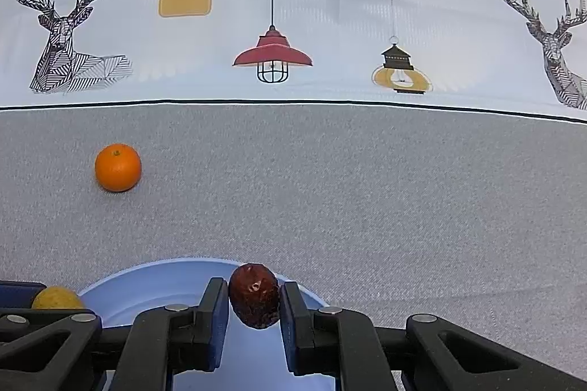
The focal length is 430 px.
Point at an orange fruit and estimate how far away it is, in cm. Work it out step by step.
Location: (117, 167)
Edges: (118, 143), (118, 192)
Apparent span = 192 - 143 = 49 px
Actual span: about 3.8 cm
Distance from the camera = focal length * actual span / apparent span = 430 * 3.8 / 49 = 33.3 cm
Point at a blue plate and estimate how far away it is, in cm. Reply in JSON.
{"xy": [250, 378], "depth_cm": 22.1}
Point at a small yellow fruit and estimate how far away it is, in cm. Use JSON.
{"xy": [51, 298], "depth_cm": 16.4}
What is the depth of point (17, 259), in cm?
28.0
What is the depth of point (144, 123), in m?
0.384
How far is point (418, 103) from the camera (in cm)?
39.9
